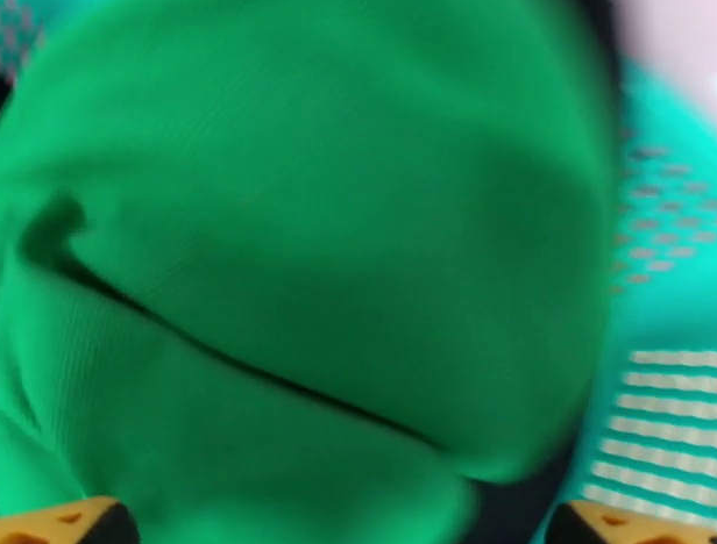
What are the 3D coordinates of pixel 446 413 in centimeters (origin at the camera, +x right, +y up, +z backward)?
(2.0, -3.2, -10.6)

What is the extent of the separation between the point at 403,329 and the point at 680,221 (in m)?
0.125

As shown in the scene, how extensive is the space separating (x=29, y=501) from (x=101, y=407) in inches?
1.88

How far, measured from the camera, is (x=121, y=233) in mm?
94

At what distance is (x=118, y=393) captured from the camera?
9.6 centimetres

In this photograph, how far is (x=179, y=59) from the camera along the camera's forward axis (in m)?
0.088

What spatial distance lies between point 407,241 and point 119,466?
0.274 ft

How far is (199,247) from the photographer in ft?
0.311

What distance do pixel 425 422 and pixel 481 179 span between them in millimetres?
54

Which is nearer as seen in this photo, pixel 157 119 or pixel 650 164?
pixel 157 119

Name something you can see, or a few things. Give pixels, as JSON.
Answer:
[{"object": "teal mesh basket", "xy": [679, 398]}]

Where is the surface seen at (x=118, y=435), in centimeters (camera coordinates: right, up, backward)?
(-5.5, -3.7, -9.7)

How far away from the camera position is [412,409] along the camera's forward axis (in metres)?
0.105

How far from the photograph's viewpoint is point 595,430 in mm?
187

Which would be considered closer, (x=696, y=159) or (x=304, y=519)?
(x=304, y=519)

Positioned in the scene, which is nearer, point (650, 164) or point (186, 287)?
point (186, 287)

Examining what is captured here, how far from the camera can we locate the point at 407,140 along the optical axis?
93 mm

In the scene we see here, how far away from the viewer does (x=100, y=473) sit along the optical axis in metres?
0.096
